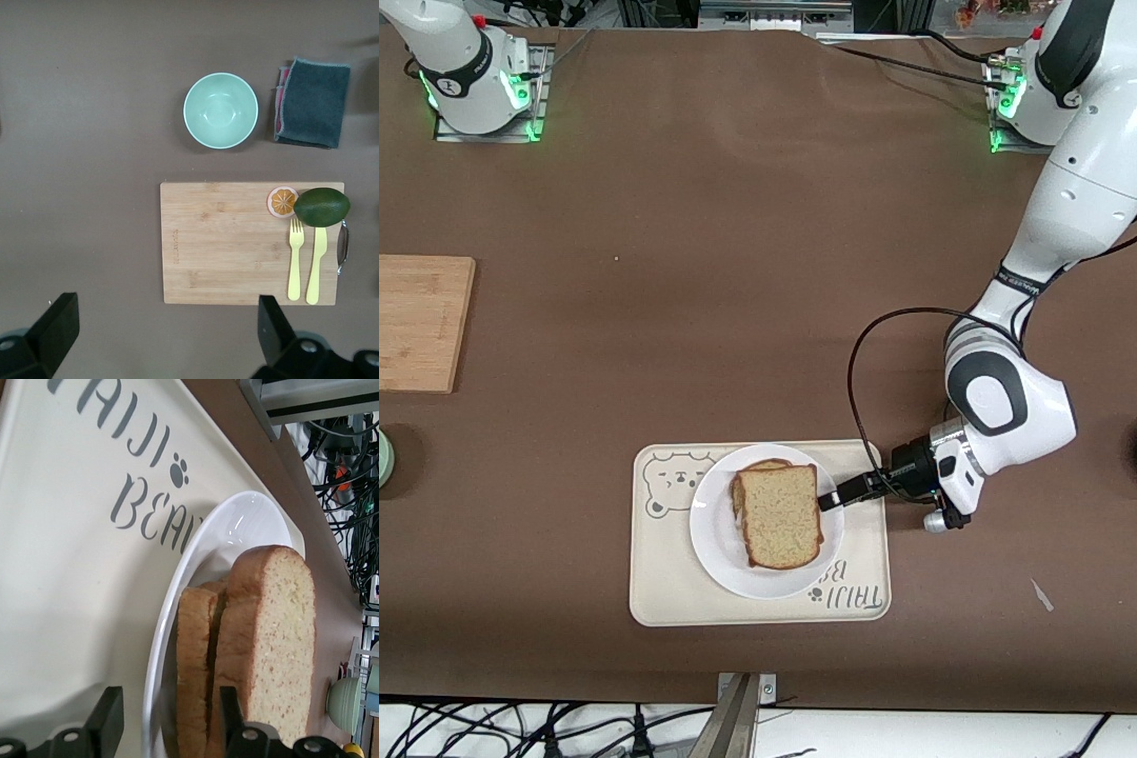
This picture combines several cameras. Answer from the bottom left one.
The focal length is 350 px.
[request] Give the lateral move that would center the gripper on the plate seen at (240, 529).
Options: right 4 centimeters | left 4 centimeters
[reply] right 4 centimeters
[request] Project the fingertip-to-plate seen at (240, 529) vector onto the approach axis: how long is it?
Options: 8 centimeters | 2 centimeters | 4 centimeters
[reply] 8 centimeters
